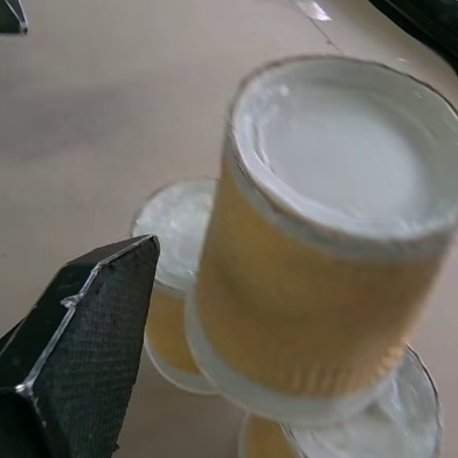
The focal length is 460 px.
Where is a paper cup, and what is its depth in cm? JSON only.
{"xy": [349, 184], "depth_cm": 8.2}
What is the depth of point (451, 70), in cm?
39.8
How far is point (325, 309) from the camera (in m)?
0.09
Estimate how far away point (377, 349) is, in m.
0.11
